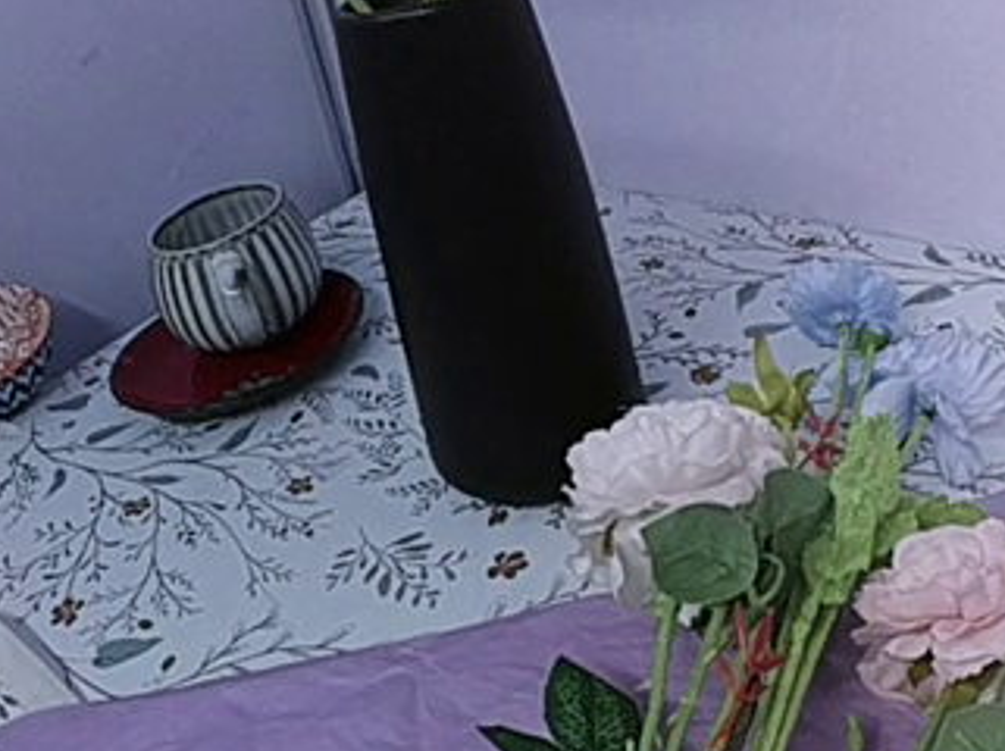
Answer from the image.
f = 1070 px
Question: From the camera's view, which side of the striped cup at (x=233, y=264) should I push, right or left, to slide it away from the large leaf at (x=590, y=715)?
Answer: right

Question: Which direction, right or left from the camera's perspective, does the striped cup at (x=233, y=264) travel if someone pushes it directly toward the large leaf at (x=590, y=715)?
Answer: right

